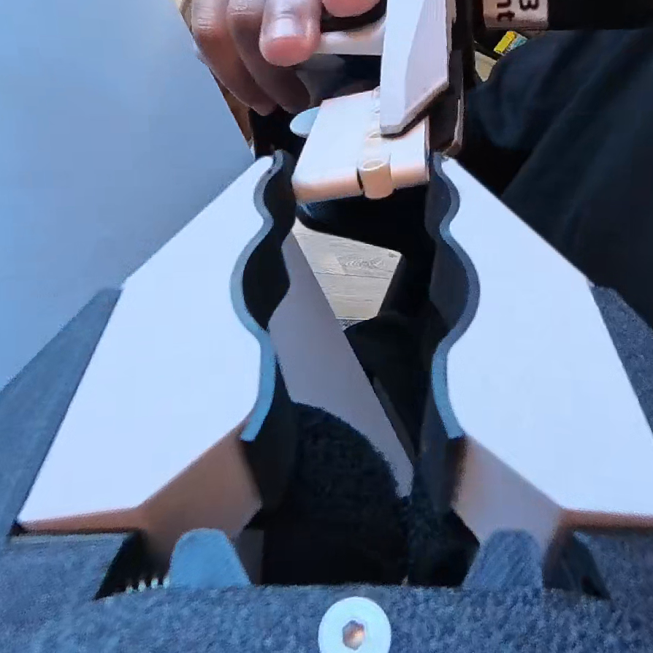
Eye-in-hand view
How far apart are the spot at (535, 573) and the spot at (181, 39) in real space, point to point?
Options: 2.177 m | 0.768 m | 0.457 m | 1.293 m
0.457 m
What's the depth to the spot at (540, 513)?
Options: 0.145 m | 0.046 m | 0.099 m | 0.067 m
0.067 m
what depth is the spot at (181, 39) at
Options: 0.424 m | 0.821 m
0.424 m
